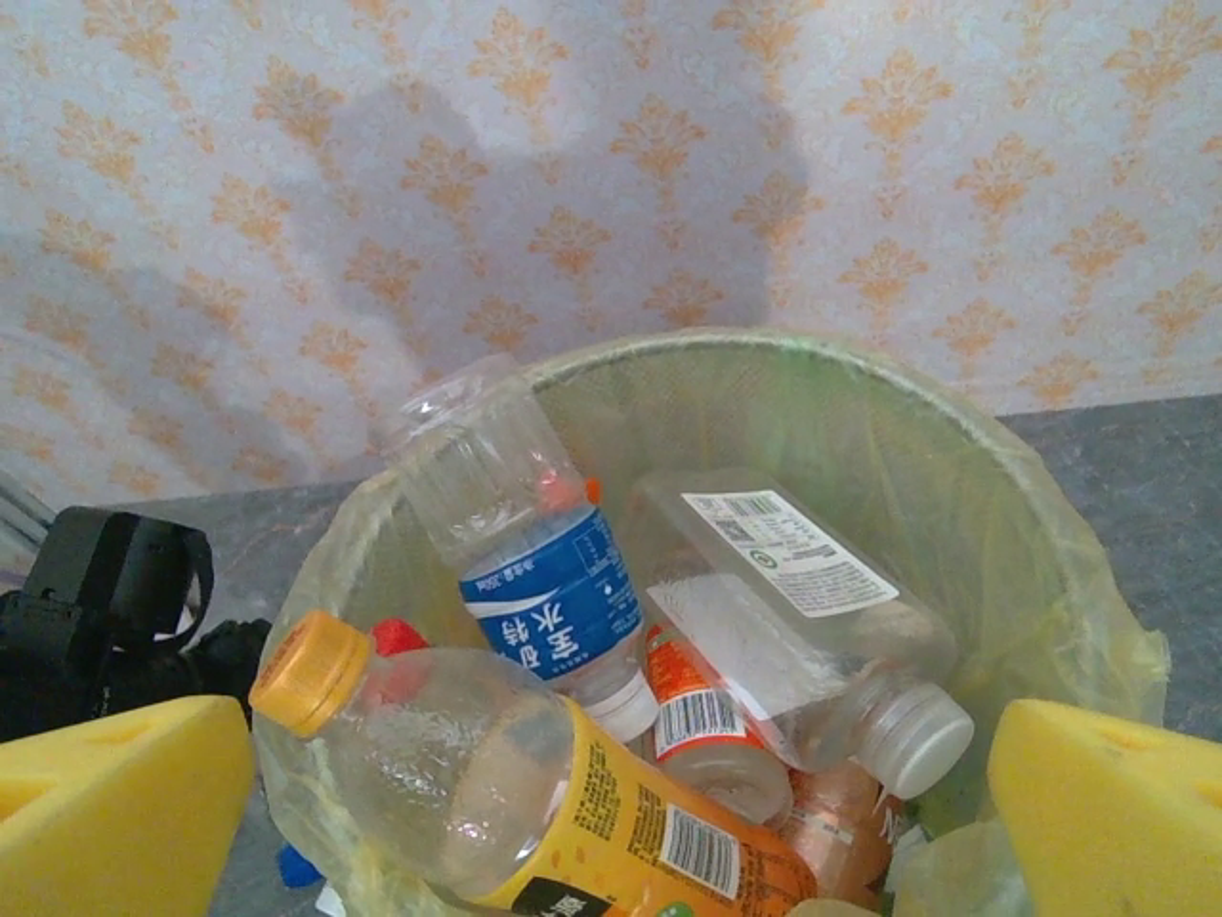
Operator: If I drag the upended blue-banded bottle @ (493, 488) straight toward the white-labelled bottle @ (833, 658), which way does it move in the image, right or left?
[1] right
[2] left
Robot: 1
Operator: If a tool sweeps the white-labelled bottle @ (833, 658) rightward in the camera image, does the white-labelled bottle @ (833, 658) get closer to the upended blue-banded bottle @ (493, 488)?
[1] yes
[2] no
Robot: 2
